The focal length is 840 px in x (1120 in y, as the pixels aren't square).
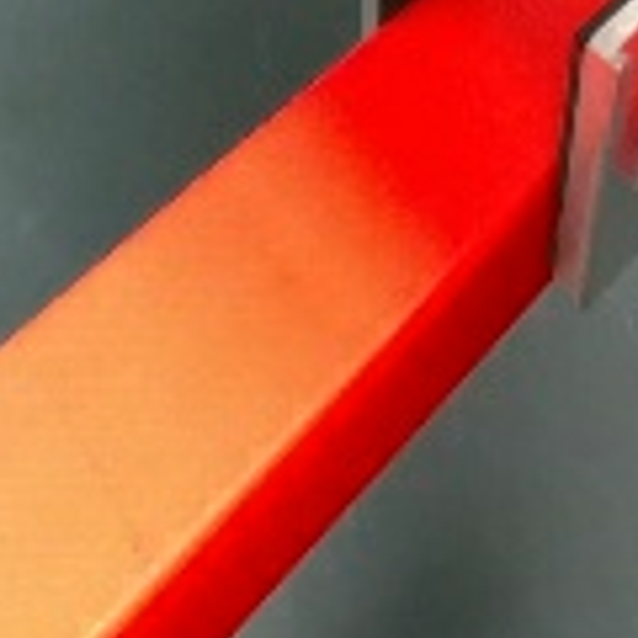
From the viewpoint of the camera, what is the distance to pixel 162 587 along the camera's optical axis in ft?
0.333

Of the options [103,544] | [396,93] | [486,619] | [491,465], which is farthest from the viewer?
[491,465]

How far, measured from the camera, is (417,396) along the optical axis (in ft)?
0.400

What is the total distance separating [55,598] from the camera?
10.2cm

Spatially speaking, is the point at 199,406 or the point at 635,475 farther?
the point at 635,475

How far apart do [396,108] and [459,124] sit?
1.0 cm

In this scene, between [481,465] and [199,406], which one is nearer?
[199,406]

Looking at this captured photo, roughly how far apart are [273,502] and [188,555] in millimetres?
12

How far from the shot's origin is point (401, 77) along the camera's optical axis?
134mm

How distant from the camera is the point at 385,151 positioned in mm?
127

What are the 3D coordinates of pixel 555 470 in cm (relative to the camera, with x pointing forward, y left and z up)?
(28.7, -8.4, -4.0)

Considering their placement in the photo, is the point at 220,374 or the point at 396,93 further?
the point at 396,93

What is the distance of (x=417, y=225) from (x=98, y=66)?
22.1 centimetres

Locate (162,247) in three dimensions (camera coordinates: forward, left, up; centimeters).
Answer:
(12.4, 2.2, 0.8)

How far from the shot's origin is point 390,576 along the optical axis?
0.910 feet

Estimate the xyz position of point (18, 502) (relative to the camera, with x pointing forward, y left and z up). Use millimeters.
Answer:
(108, 36, -17)

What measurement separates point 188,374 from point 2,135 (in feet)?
0.699

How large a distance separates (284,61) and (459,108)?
0.731 feet

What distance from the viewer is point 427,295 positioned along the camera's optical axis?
0.114 meters

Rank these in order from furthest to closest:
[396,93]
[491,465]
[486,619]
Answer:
1. [491,465]
2. [486,619]
3. [396,93]

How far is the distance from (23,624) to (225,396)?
30 millimetres

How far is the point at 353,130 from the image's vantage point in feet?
0.425

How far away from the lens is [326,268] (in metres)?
0.118
